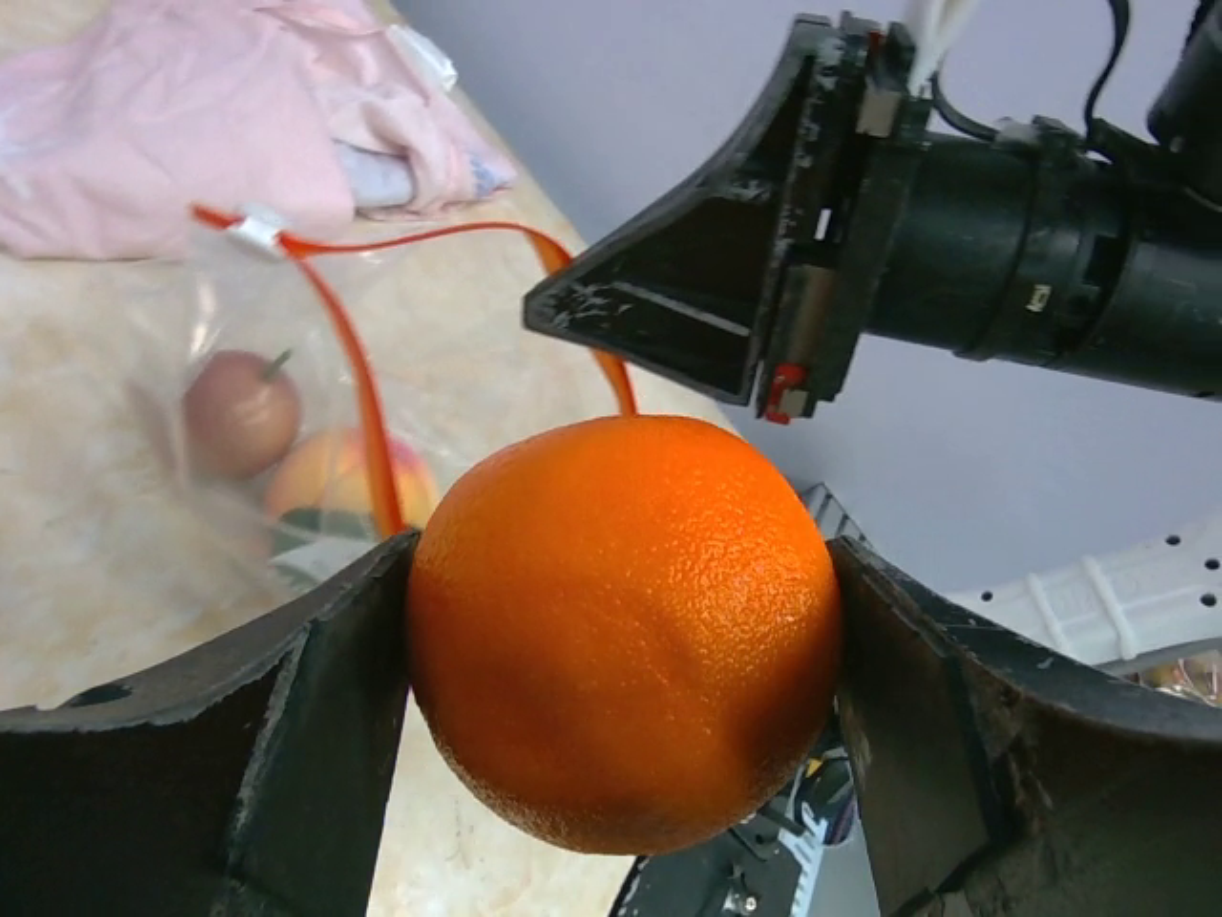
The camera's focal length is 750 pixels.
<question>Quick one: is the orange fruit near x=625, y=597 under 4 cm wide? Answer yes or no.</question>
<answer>No</answer>
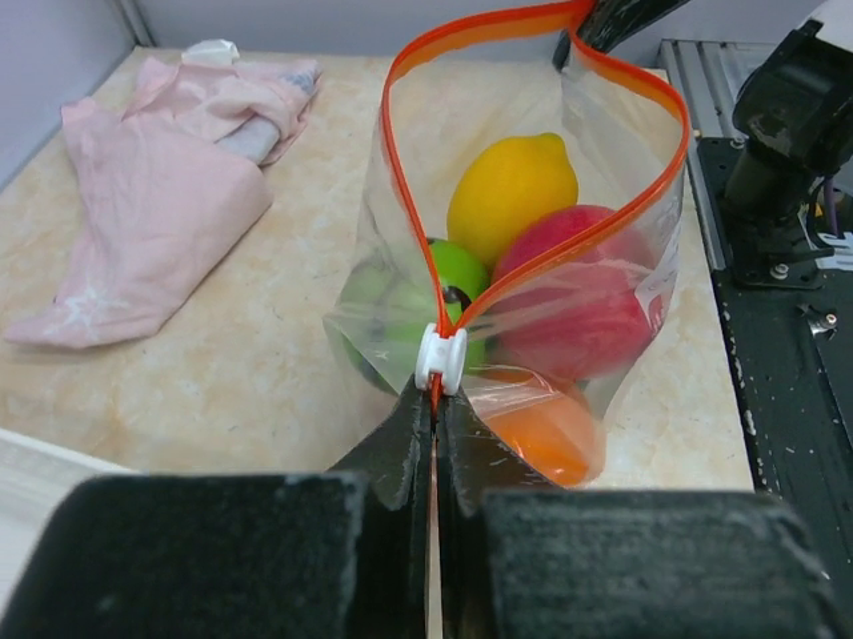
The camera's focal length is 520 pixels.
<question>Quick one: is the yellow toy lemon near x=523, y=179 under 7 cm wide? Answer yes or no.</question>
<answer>Yes</answer>
